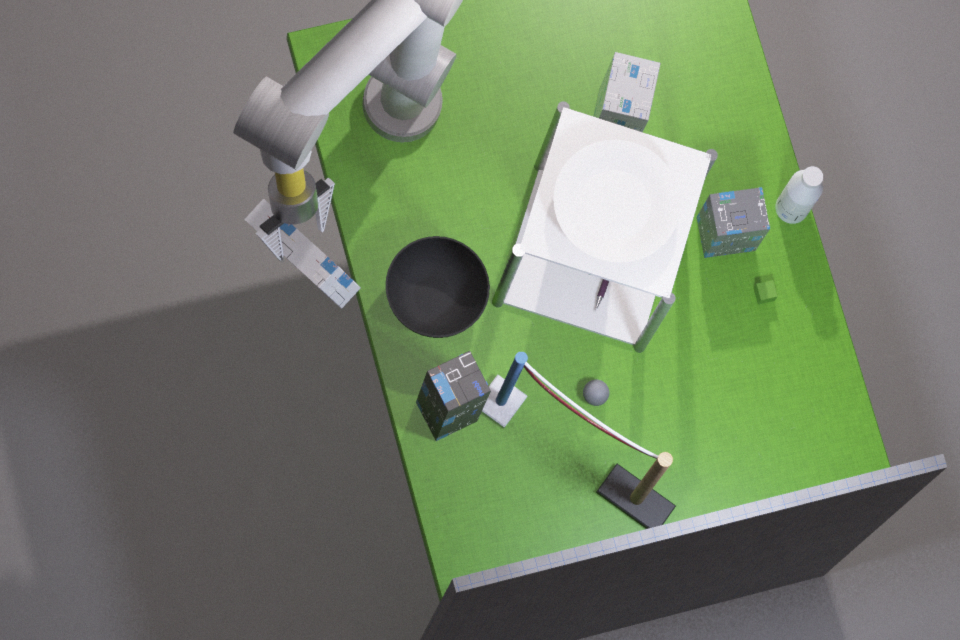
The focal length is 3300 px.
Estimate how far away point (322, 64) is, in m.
4.41
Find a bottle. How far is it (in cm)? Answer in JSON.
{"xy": [800, 195], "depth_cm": 485.2}
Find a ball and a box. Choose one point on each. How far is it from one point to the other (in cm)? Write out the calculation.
Ball: at (596, 392), depth ≈ 483.1 cm
Box: at (627, 91), depth ≈ 481.3 cm
Offset in the image plane ≈ 44.2 cm
Depth offset = 483.1 - 481.3 = 1.8 cm
Distance = sqrt(offset in the image plane^2 + depth offset^2) = sqrt(44.2^2 + 1.8^2) = 44.2 cm
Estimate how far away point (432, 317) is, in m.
4.87
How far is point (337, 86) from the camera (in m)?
4.41
